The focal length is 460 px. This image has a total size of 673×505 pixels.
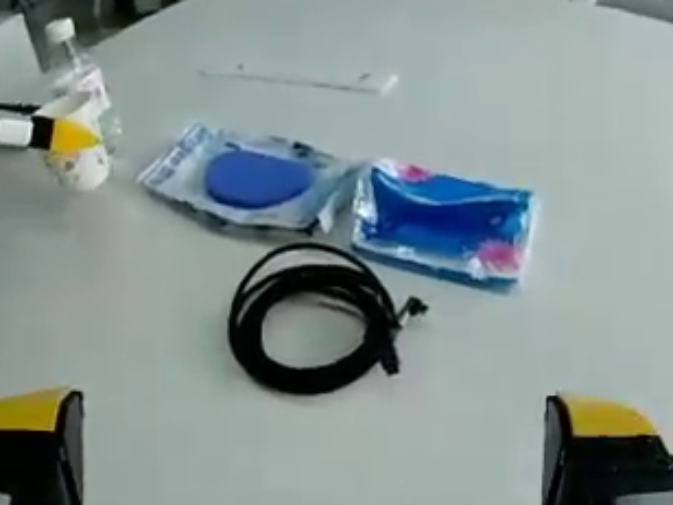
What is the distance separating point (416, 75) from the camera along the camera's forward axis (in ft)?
1.872

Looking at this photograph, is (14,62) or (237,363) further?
(14,62)

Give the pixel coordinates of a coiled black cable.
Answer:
(315, 315)

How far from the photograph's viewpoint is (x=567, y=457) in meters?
0.075

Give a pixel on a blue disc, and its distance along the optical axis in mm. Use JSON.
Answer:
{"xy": [254, 182], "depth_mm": 410}

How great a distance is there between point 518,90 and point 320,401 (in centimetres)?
45.2

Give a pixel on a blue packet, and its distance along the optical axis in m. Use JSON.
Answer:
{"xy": [446, 224], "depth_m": 0.344}

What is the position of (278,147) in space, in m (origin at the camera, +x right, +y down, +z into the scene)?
(-0.058, -0.106, 0.455)

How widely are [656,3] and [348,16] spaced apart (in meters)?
1.494

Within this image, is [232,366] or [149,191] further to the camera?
[149,191]

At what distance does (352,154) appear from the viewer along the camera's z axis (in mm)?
450

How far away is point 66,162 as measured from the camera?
37.6 cm

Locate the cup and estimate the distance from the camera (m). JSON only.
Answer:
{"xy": [84, 165], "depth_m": 0.391}

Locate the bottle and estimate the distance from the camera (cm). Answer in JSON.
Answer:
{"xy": [75, 68], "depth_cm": 39.8}

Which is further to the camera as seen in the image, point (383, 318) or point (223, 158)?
point (223, 158)

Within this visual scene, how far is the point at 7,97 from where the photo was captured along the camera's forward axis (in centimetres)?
171.2

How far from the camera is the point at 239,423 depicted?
0.856 ft

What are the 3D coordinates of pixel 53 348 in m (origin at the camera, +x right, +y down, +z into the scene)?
(-0.215, 0.081, 0.303)

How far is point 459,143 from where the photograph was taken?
17.57 inches

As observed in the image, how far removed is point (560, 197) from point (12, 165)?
0.666 metres

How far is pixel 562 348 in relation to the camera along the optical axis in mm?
275

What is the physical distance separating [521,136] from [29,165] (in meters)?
0.605

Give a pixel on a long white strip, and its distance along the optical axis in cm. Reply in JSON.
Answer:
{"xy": [300, 77], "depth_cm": 59.0}
